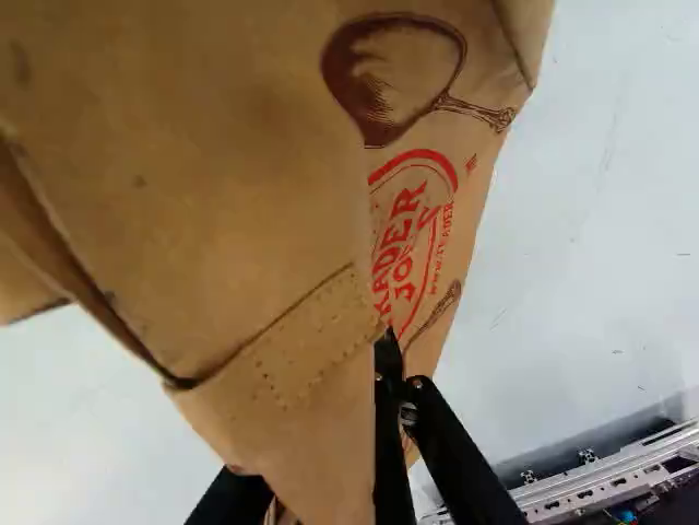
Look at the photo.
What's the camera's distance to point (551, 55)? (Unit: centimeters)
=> approximately 26.3 cm
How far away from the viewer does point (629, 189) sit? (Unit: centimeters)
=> approximately 30.7 cm
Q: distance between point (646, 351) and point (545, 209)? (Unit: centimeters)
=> approximately 29.1 cm
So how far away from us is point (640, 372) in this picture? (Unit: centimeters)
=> approximately 39.5 cm
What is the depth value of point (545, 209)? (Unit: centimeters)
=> approximately 31.7 cm
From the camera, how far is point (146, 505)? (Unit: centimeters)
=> approximately 52.5 cm
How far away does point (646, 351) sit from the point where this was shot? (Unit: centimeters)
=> approximately 38.2 cm
